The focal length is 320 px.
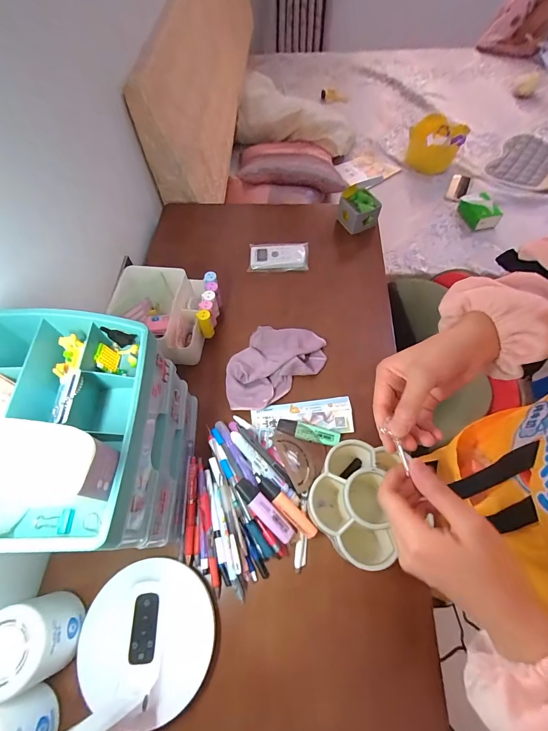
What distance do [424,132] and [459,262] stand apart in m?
0.825

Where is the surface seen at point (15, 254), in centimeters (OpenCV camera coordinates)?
(-54.2, -23.3, 67.1)

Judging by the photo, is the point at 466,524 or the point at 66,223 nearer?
the point at 466,524

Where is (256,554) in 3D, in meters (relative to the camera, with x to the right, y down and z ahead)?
(-0.024, 0.268, 0.452)

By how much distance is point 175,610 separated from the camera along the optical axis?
1.371 ft

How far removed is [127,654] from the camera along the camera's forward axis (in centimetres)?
39.7

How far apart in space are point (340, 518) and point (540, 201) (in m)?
1.591

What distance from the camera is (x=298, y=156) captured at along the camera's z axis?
1.292 m

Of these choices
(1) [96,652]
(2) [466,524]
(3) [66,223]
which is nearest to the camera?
(2) [466,524]

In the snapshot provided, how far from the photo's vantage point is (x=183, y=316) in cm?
58.0

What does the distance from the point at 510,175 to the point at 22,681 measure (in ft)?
7.259

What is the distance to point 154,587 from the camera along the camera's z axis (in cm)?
42.5

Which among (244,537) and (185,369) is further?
(185,369)

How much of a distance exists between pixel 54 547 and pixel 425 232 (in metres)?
1.469

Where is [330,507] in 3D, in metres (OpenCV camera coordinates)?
(0.085, 0.211, 0.475)

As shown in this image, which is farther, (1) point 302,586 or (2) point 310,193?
(2) point 310,193

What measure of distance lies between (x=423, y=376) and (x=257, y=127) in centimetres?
170.8

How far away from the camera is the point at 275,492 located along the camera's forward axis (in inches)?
18.49

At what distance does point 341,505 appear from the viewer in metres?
0.465

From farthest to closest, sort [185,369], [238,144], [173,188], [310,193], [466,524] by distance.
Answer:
1. [238,144]
2. [310,193]
3. [173,188]
4. [185,369]
5. [466,524]

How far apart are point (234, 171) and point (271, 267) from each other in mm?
937

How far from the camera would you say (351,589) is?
441 millimetres

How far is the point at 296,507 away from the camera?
0.466 meters
